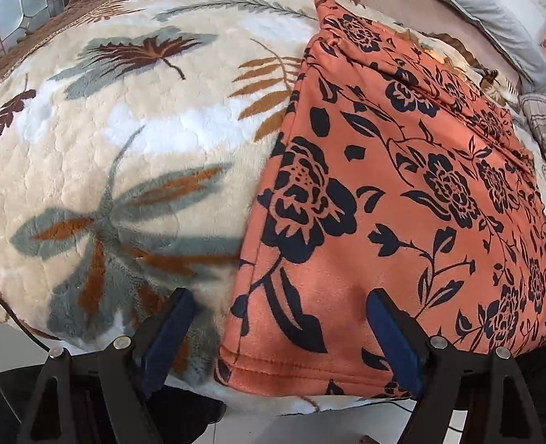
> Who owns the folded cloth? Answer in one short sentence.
I can't tell from the photo who owns it.
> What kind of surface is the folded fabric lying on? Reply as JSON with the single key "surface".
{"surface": "patterned bedspread"}
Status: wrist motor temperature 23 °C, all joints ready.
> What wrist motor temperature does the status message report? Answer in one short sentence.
The wrist motor temperature is 23 °C.
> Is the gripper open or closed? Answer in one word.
Open
> How far off is the leaf-patterned blanket at x=94, y=138 from whoever took this picture (centimeters)? Use a full sentence.
The leaf-patterned blanket at x=94, y=138 appears at a camera distance of 13 centimeters.
